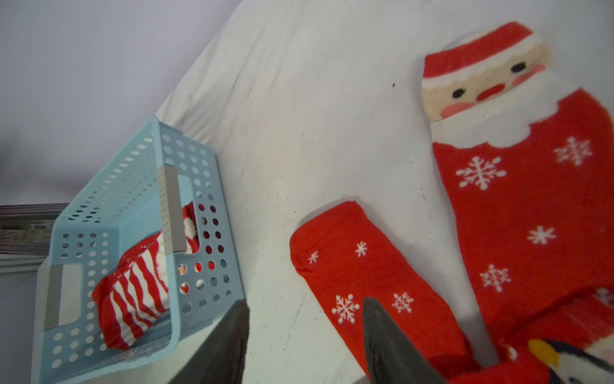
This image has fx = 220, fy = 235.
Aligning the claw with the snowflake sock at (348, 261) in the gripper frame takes 1.5 in to the right and 1.8 in down.
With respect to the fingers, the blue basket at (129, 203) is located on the left.
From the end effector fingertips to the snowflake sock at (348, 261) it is 3.8 in.
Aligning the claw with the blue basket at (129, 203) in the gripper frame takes 11.3 in to the left and 3.5 in down.
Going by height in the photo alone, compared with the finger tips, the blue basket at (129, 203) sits higher.
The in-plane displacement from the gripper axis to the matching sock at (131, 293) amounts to 9.0 in to the left and 6.2 in down.
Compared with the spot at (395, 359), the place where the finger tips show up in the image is higher.
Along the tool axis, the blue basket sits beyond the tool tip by 9.4 in.
